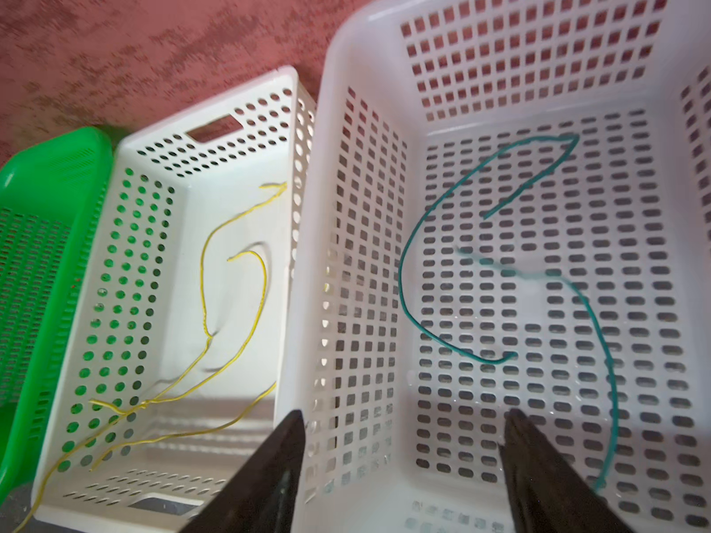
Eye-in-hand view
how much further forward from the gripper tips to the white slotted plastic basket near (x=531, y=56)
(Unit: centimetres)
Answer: 19.8
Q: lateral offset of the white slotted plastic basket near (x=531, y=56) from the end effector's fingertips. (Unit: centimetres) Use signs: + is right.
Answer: 9.6
